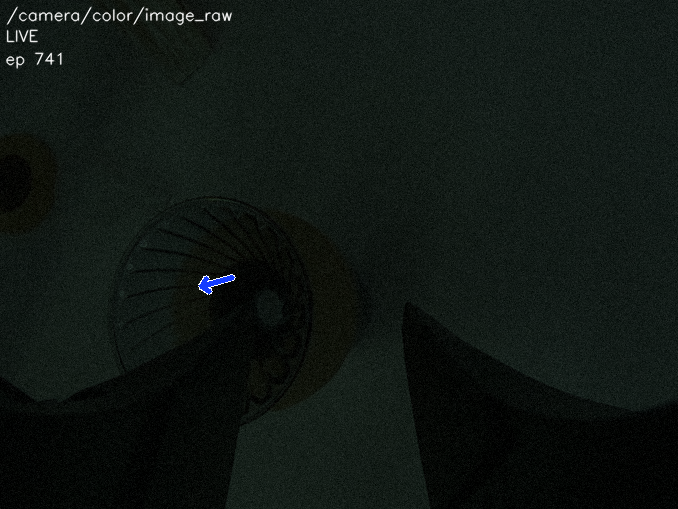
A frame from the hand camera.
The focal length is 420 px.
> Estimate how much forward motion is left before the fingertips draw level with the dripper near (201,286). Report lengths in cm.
Roughly 6.6cm
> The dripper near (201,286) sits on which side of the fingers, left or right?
Left
